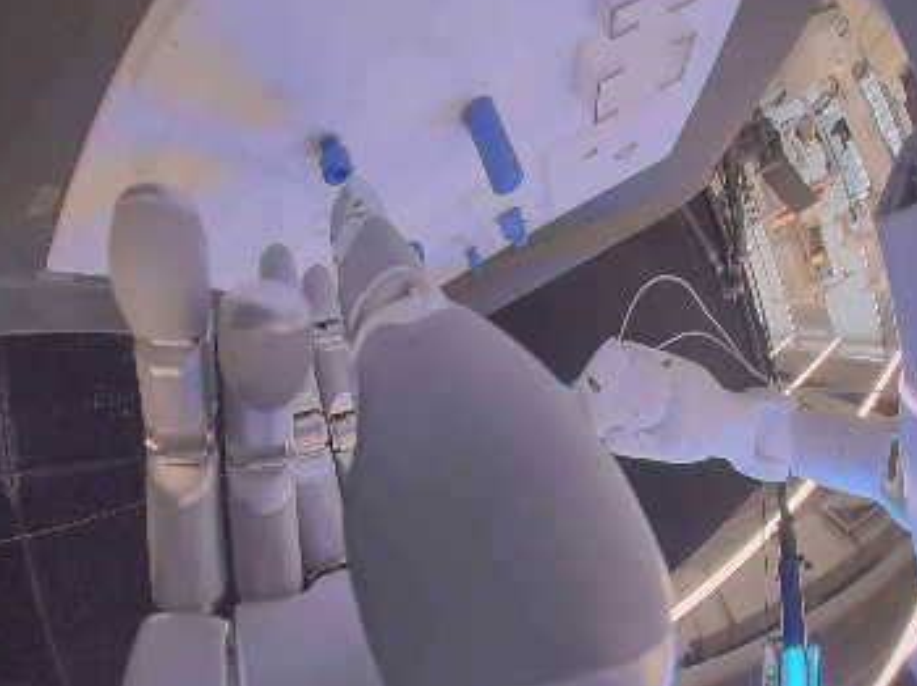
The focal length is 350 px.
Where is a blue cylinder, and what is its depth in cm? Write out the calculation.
Position in the image: (488, 134)
Endpoints: (475, 100), (512, 192)
Apparent span = sqrt((512 - 475)^2 + (192 - 100)^2) = 99 px
True span ≈ 4.3 cm
Distance from the camera = focal length * true span / apparent span = 350 * 4.3 / 99 = 15.2 cm
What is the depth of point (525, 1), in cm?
12.0
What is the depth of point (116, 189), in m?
0.123
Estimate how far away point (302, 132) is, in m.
0.146
